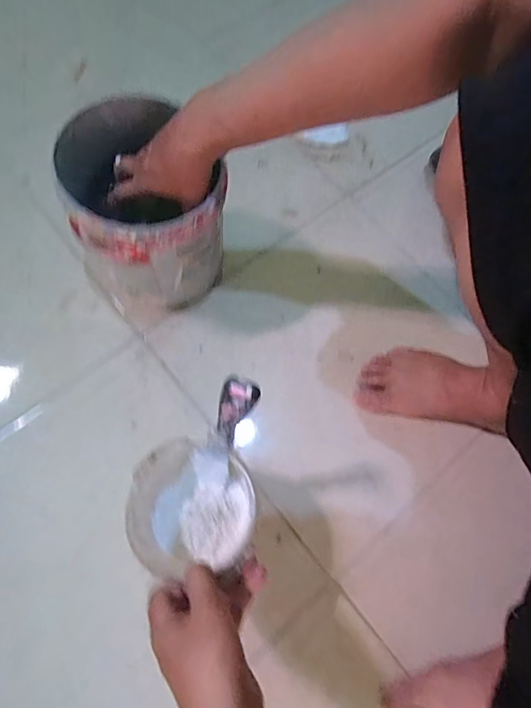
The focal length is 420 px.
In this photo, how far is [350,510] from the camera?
53.5 centimetres

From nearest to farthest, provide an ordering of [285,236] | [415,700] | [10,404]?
[415,700]
[10,404]
[285,236]

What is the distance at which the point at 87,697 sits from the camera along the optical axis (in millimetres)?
459

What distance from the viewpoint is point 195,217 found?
430 mm

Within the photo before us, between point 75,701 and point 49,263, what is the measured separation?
1.763 ft

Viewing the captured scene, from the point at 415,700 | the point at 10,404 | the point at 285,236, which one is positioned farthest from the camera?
the point at 285,236

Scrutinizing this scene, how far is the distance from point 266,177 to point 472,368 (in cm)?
42.2

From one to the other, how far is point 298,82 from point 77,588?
22.65 inches

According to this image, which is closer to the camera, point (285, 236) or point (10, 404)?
point (10, 404)

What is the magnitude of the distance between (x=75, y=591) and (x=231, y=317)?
39.0 centimetres

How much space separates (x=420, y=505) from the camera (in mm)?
537

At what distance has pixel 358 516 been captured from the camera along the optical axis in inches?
21.00

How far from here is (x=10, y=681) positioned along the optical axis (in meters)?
0.451

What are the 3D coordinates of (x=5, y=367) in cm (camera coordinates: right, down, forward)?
(-34.0, 1.8, 54.8)

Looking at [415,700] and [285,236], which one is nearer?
[415,700]

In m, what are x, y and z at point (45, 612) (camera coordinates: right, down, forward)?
(-0.253, 0.297, 0.481)

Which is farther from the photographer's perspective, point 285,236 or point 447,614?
point 285,236

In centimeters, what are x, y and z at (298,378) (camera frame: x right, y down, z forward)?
(4.6, 3.5, 59.0)

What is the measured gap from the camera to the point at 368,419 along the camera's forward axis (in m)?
0.577

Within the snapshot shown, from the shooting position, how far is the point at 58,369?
0.559m

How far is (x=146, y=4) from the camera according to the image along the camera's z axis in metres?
0.946

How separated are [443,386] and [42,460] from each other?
515mm

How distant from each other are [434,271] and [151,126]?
0.450 meters
